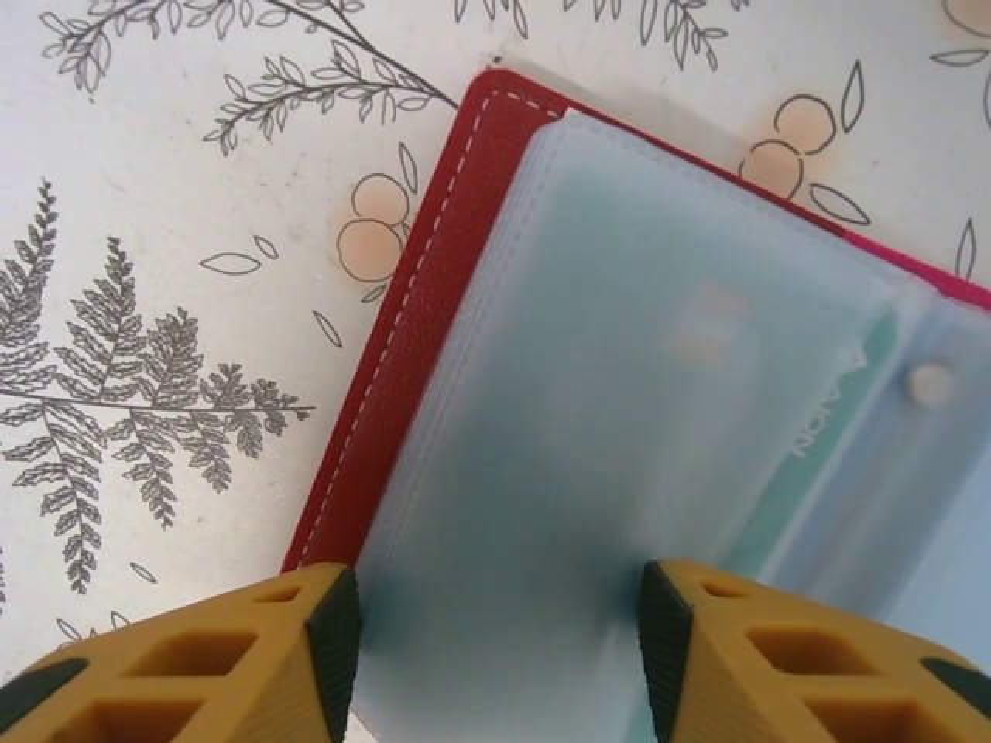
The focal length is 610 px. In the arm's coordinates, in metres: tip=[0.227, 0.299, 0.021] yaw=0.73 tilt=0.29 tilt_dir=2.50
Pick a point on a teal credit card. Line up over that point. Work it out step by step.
Teal credit card: at (821, 418)
Spot straight below the gripper: (500, 592)
Error right in the picture ≈ 0.047 m
Error up in the picture ≈ 0.027 m
Picture right, in the arm's axes = (cos(yaw), sin(yaw)) = (cos(0.73), sin(0.73)) = (0.745, 0.667)
Picture up, in the arm's axes = (-sin(yaw), cos(yaw)) = (-0.667, 0.745)
Move = error right * picture right + error up * picture up = 0.047 * (0.745, 0.667) + 0.027 * (-0.667, 0.745) = (0.017, 0.051) m
Target = tip + move = (0.227, 0.299) + (0.017, 0.051) = (0.244, 0.350) m
Length of the move = sqrt(0.017^2 + 0.051^2) = 0.054 m
Already lined up (within 0.02 m)? 0.054 >= 0.02, so no
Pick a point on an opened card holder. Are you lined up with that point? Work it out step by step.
Opened card holder: at (406, 356)
Spot straight below the gripper: (500, 592)
Error right in the picture ≈ -0.014 m
Error up in the picture ≈ 0.035 m
Picture right, in the arm's axes = (cos(yaw), sin(yaw)) = (cos(0.73), sin(0.73)) = (0.745, 0.667)
Picture up, in the arm's axes = (-sin(yaw), cos(yaw)) = (-0.667, 0.745)
Move = error right * picture right + error up * picture up = -0.014 * (0.745, 0.667) + 0.035 * (-0.667, 0.745) = (-0.034, 0.017) m
Target = tip + move = (0.227, 0.299) + (-0.034, 0.017) = (0.193, 0.316) m
Length of the move = sqrt((-0.034)^2 + 0.017^2) = 0.038 m
Lined up (within 0.02 m)? 0.038 >= 0.02, so no
